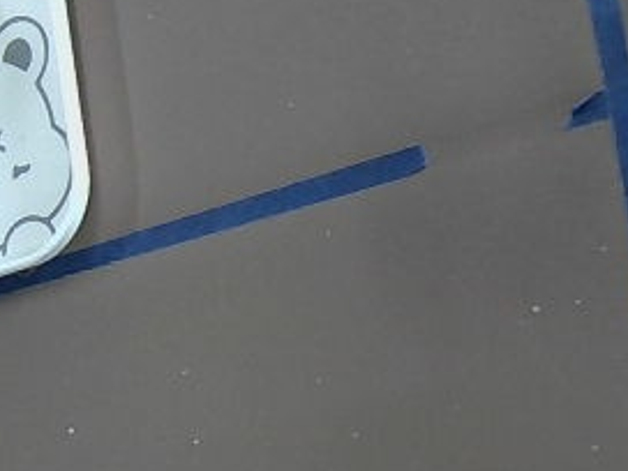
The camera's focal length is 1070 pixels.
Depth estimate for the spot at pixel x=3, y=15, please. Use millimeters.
492 mm
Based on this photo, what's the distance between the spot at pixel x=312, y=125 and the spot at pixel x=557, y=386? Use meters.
0.134 m
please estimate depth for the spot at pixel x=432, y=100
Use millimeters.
375 mm
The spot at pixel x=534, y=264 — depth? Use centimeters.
34.9 cm
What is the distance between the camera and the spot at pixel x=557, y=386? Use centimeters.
34.1 cm
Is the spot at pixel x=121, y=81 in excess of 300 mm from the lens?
yes
